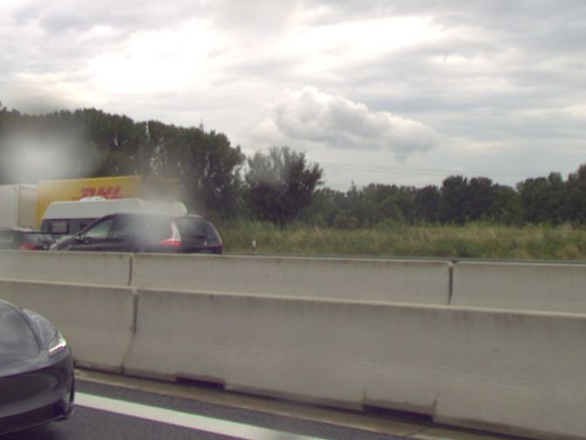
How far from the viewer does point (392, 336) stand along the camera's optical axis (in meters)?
6.69

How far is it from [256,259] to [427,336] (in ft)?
22.6

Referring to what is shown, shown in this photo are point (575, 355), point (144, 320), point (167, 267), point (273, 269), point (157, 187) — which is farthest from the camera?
point (157, 187)

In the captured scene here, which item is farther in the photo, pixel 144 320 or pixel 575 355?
pixel 144 320

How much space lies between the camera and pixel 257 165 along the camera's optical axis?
71.6m

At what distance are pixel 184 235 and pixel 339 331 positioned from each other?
10.4 metres

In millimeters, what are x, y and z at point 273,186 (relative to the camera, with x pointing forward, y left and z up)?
(70330, 1678, 2625)

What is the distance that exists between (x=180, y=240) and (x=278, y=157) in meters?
54.9

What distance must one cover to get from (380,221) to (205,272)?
5701 cm

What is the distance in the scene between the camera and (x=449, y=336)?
252 inches

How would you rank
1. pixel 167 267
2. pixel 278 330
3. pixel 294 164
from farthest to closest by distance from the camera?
pixel 294 164 → pixel 167 267 → pixel 278 330

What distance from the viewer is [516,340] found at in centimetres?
613

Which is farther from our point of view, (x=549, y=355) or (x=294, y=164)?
(x=294, y=164)

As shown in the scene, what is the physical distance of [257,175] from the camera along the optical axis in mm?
71921

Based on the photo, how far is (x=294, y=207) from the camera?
2761 inches

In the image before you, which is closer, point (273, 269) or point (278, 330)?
point (278, 330)

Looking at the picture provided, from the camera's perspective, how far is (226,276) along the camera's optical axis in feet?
44.5

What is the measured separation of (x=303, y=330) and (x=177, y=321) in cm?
145

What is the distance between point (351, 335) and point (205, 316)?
157 centimetres

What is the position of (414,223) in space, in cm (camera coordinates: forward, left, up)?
(7413, -1005, -31)

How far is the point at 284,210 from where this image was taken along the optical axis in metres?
70.4

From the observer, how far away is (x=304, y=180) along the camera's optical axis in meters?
71.4

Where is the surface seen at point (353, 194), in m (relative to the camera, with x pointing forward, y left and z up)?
(70.40, -4.69, 2.04)
